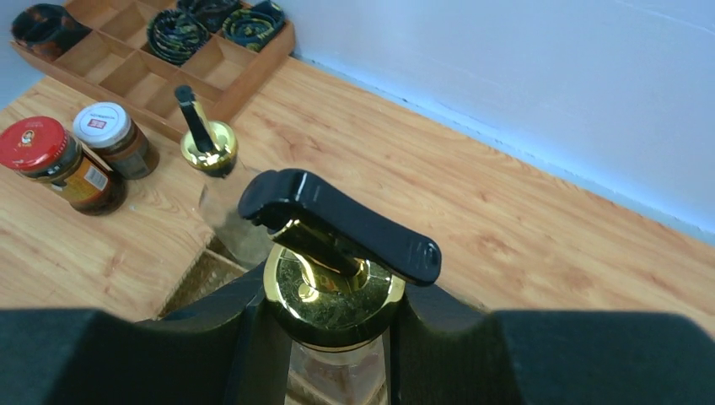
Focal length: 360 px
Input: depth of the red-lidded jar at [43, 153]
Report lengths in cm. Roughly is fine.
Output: approx. 37 cm
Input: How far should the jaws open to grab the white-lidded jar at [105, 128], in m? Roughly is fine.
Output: approx. 0.06 m
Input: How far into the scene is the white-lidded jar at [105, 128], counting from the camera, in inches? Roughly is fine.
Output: approx. 17 in
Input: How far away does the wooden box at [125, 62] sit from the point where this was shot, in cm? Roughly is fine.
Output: approx. 54 cm
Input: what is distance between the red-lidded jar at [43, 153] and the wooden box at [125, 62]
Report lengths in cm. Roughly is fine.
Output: approx. 24 cm
